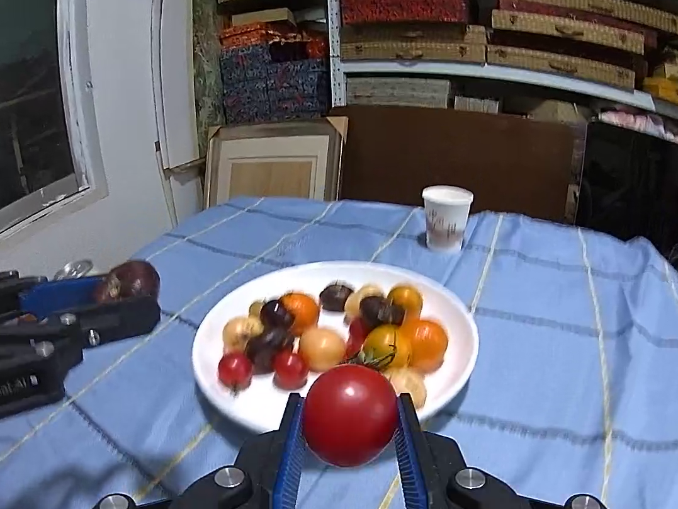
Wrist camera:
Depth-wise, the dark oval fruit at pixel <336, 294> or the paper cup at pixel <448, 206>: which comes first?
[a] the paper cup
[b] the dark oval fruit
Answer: b
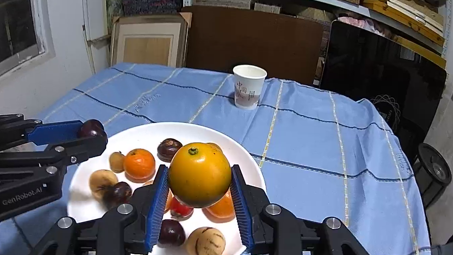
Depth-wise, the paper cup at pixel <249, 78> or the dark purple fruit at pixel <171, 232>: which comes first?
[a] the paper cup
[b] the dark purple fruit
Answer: b
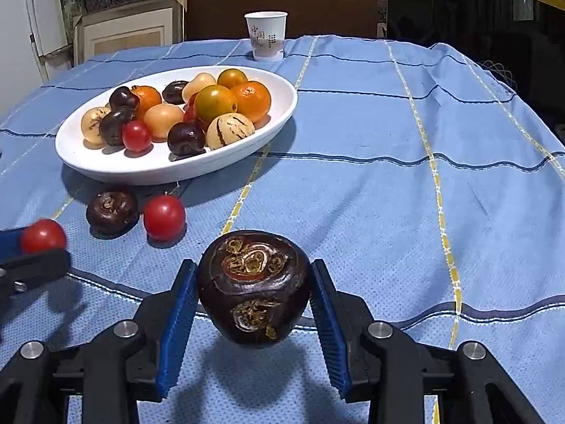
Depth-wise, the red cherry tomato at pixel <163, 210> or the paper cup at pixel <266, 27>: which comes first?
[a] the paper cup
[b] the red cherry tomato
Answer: b
